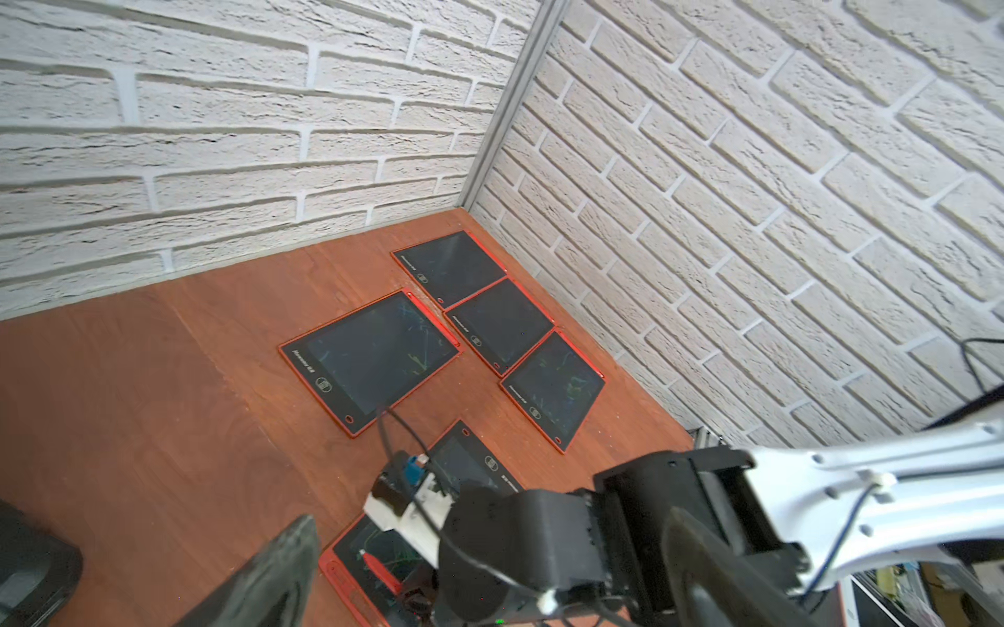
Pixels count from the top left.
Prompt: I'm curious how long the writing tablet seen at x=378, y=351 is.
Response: 8.3 inches

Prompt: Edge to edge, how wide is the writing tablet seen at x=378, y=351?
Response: 5.6 inches

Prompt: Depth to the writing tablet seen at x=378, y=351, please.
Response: 19.5 inches

